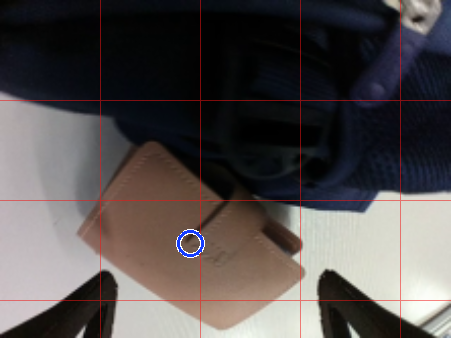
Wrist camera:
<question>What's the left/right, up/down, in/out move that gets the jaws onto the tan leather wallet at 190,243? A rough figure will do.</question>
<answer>Left: 1 centimeter, up: 1 centimeter, forward: 2 centimeters.</answer>
